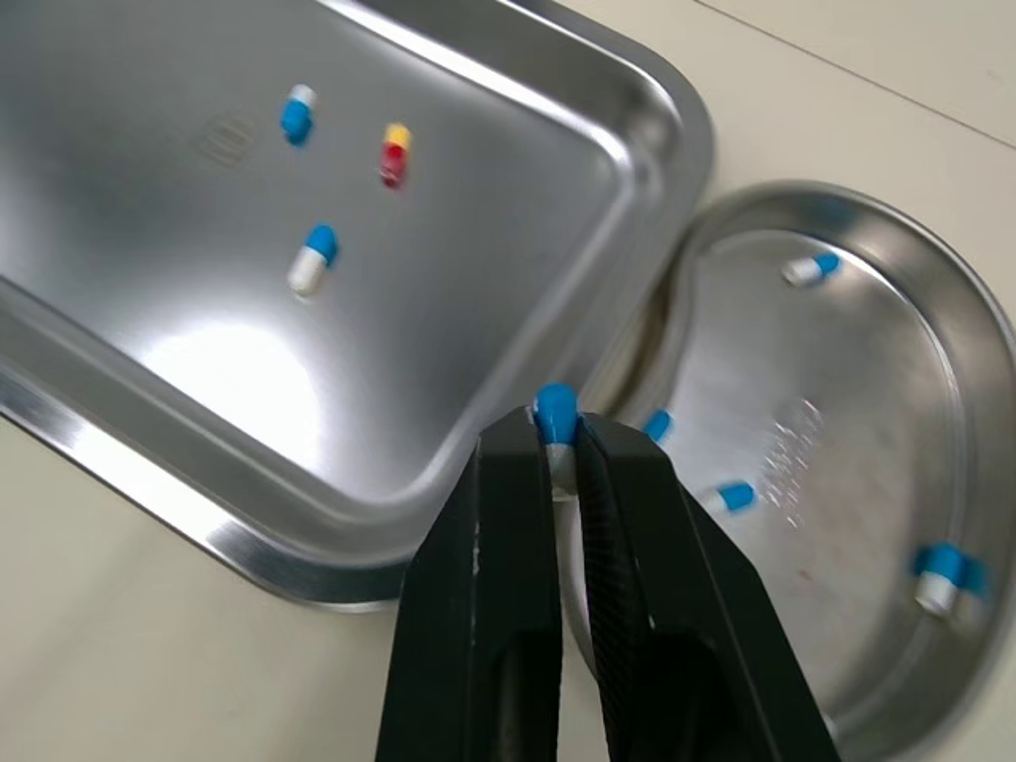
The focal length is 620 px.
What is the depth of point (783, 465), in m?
0.186
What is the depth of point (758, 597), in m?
0.065
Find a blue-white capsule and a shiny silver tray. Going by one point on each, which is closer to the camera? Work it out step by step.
Blue-white capsule: at (805, 270), depth ≈ 20.6 cm
Shiny silver tray: at (294, 432), depth ≈ 17.7 cm
Depths: 17.7 < 20.6
Closer: shiny silver tray
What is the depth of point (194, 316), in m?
0.188
